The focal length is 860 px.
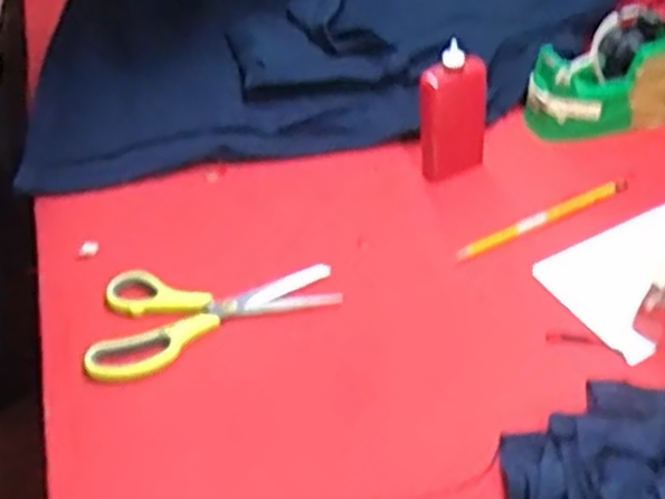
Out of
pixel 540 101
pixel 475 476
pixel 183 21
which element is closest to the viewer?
pixel 475 476

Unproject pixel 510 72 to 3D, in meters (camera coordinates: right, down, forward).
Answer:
(0.177, -0.176, 0.855)

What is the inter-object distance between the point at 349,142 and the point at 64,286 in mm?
290

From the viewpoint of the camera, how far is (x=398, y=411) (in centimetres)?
57.2

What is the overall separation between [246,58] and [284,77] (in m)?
0.053

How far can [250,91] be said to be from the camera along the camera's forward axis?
859 mm

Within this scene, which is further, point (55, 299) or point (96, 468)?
point (55, 299)

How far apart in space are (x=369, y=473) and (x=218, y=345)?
0.156 m

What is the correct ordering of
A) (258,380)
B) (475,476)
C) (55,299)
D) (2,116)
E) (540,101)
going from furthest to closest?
(2,116) → (540,101) → (55,299) → (258,380) → (475,476)

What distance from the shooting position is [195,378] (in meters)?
0.614

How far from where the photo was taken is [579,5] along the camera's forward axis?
90.7 centimetres

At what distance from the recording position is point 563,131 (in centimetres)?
79.2

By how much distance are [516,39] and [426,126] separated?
0.218 metres

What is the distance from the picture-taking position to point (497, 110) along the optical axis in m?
0.846

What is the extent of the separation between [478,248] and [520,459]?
0.649 feet

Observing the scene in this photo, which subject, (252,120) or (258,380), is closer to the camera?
(258,380)

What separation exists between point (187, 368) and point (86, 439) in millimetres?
82

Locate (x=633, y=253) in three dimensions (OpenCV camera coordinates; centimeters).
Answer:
(23.8, 0.3, 67.6)

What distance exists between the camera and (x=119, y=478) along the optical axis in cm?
56.0

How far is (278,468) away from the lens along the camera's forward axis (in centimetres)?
55.7

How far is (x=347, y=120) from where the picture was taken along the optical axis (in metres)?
0.826

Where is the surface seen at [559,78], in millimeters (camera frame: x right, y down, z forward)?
(202, -152, 764)

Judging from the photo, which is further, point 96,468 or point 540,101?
point 540,101
